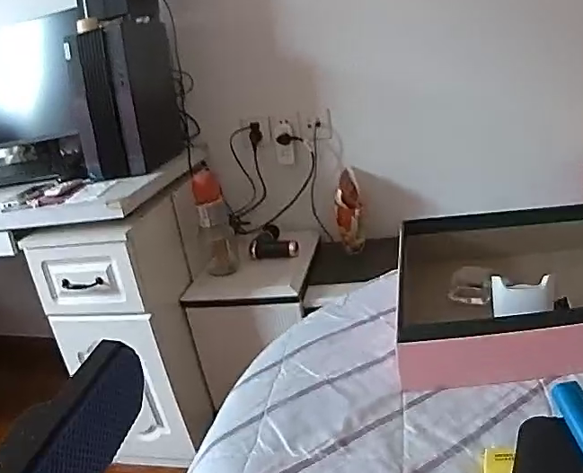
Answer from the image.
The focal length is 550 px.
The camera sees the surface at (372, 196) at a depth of 1.5 m.
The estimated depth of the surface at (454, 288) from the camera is 0.5 m.
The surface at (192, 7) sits 1.5 m from the camera.
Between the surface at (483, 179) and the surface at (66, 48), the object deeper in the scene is the surface at (483, 179).
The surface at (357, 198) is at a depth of 1.5 m.
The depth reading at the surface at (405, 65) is 1.4 m.
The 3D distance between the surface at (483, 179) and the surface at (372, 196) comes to 0.3 m.
